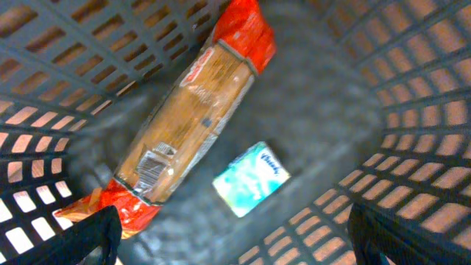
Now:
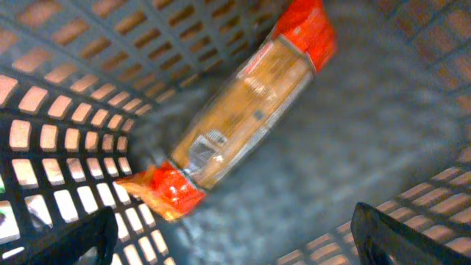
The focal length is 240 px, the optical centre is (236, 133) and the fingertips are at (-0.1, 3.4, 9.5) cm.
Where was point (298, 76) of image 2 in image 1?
[242, 81]
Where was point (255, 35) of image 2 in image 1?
[195, 37]
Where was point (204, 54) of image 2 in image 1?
[141, 62]
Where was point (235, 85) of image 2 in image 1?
[179, 95]
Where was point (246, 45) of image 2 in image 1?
[186, 48]
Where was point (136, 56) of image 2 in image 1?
[59, 74]
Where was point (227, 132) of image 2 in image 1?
[176, 143]
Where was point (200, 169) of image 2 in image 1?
[152, 186]
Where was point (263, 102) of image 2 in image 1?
[209, 109]
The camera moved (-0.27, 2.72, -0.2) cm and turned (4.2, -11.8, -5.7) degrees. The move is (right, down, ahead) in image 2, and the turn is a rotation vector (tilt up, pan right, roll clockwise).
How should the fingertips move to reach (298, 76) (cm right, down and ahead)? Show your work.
In image 1: (242, 81)
Lens distortion: small
Without the rotation = (242, 81) rotated by (-4.2, 11.8, 5.7) degrees = (296, 101)
Disparity in y = 101 − 76 = 25 px
Pixels from centre = 101 − 133 = -32 px
Depth = (focal length × move down − pixels from centre × move ahead) / disparity = (240 × 2.72 − (-32) × (-0.2)) / 25 = (652.8 − 6.4) / 25 = 646.4 / 25 = 25.9 cm
Right of the camera = (x − centre x) × depth / focal length = (298 − 236) × 25.9 / 240 = 6.7 cm
Down from the camera = (y − centre y) × depth / focal length = (76 − 133) × 25.9 / 240 = -6.2 cm
Offset = (right, down, depth) − fingertips = (6.7, -6.2, 25.9) − (-0.1, 3.4, 9.5) = (6.8, -9.6, 16.4) cm
Would closing now pinch that exact spot? no
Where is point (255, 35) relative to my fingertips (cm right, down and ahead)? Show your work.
In image 1: (195, 37)
Lens distortion: small
Without the rotation = (195, 37) rotated by (-4.2, 11.8, 5.7) degrees = (254, 57)
Disparity in y = 57 − 35 = 22 px
Pixels from centre = 57 − 133 = -76 px
Depth = (focal length × move down − pixels from centre × move ahead) / disparity = (240 × 2.72 − (-76) × (-0.2)) / 22 = (652.8 − 15.2) / 22 = 637.6 / 22 = 29.0 cm
Right of the camera = (x − centre x) × depth / focal length = (255 − 236) × 29.0 / 240 = 2.3 cm
Down from the camera = (y − centre y) × depth / focal length = (35 − 133) × 29.0 / 240 = -11.8 cm
Offset = (right, down, depth) − fingertips = (2.3, -11.8, 29.0) − (-0.1, 3.4, 9.5) = (2.4, -15.2, 19.5) cm
Would closing now pinch that exact spot? no
